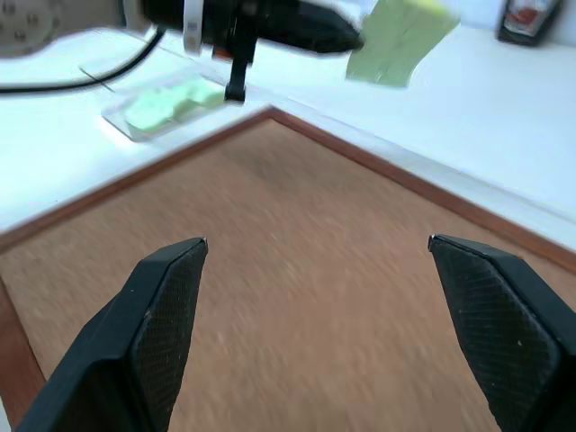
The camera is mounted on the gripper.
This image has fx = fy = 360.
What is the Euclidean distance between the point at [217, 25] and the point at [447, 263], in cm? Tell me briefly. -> approx 22.2cm
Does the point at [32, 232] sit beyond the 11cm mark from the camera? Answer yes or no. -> Yes
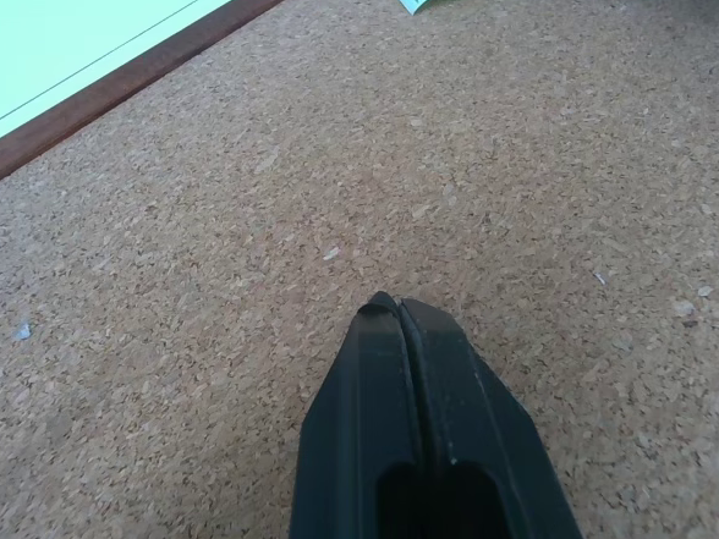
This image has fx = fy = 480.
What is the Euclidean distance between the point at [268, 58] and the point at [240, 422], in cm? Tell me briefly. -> approx 13.4cm
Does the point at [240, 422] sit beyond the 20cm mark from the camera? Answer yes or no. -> No
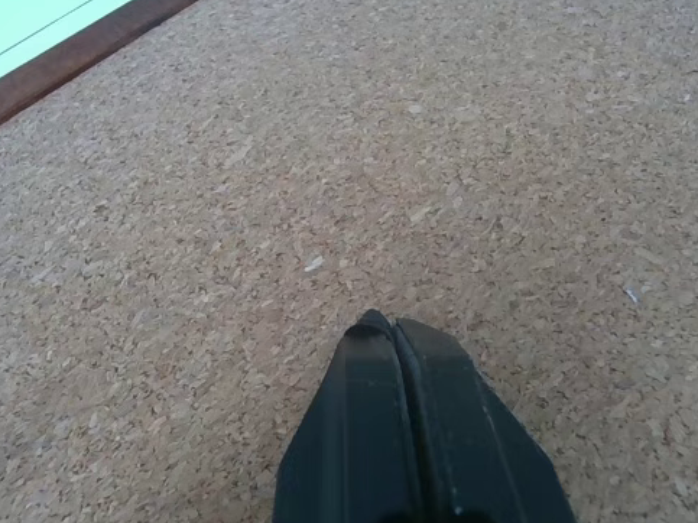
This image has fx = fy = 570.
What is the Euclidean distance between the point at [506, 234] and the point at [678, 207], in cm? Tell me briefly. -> approx 3.7cm
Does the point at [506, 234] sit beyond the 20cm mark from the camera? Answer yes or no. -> No
